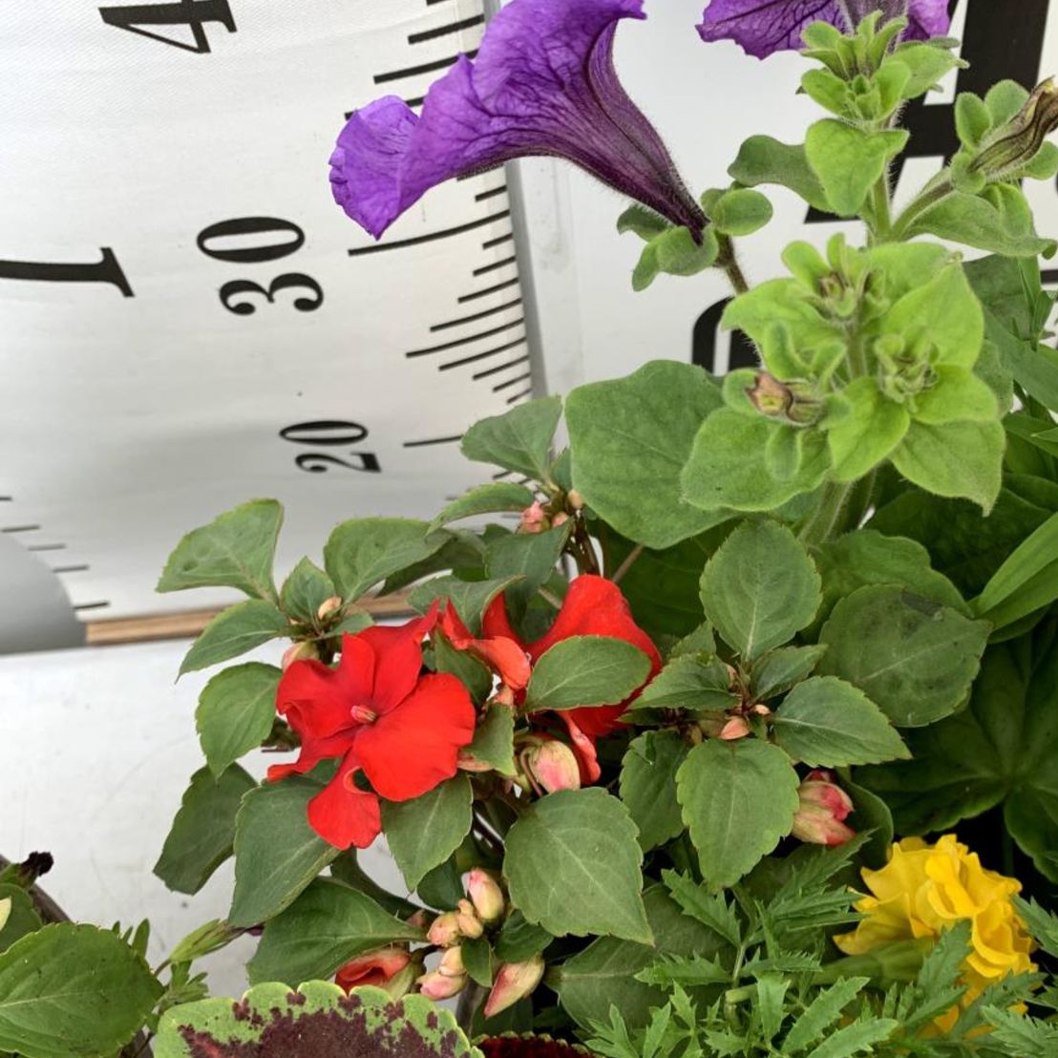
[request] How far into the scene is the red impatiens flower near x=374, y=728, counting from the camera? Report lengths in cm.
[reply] 33.6
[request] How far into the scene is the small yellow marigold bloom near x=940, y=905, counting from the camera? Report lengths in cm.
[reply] 35.8
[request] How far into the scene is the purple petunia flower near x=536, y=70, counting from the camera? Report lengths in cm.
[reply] 33.0
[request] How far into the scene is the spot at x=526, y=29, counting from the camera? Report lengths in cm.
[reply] 31.7
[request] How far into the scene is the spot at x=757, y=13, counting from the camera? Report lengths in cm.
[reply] 38.5
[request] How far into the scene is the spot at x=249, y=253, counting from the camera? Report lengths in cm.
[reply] 48.5
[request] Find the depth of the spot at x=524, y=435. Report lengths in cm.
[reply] 39.5
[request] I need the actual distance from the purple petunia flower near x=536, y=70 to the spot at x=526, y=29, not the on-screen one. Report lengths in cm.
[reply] 1.3
